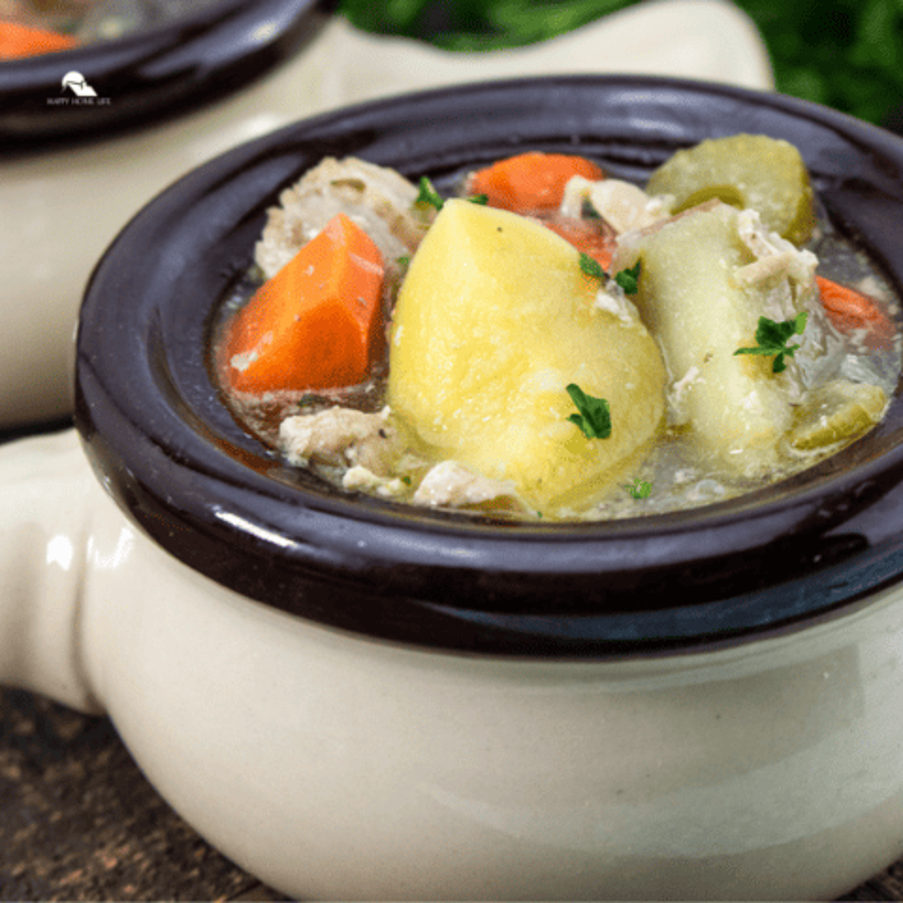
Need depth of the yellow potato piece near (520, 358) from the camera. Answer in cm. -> around 22.8 cm
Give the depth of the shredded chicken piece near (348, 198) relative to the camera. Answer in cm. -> around 26.3 cm
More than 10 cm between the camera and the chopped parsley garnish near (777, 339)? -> yes
